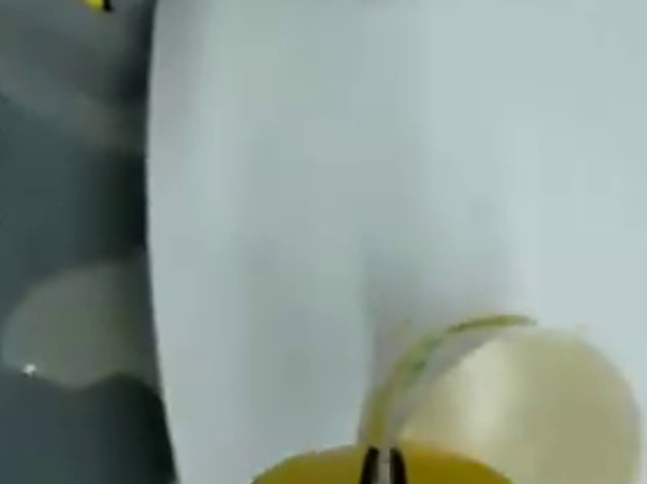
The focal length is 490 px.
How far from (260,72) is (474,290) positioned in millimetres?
145

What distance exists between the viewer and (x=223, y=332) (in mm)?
222

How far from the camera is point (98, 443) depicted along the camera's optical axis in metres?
0.236

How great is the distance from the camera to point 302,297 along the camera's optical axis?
21.9cm

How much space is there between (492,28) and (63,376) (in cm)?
28.1

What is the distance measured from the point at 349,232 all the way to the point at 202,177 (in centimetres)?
7.5

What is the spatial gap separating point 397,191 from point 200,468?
0.165m

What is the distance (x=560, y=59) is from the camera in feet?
0.703

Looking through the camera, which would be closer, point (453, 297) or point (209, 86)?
point (453, 297)

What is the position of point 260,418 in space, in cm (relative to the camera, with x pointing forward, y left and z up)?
(21.7, 3.0, -8.2)

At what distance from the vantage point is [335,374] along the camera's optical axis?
0.215 metres

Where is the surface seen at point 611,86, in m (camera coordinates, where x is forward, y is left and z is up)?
(0.210, -0.144, 0.079)

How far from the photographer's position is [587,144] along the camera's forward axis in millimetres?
209

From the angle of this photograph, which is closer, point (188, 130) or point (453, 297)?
point (453, 297)

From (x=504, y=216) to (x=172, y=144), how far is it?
0.535ft

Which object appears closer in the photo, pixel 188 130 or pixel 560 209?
pixel 560 209

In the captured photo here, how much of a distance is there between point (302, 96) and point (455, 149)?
77mm

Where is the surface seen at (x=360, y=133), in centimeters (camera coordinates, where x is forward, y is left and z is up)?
(22.3, -1.7, 5.0)

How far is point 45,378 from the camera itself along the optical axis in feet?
0.699

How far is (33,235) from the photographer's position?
0.689ft

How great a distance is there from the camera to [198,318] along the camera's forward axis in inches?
8.84
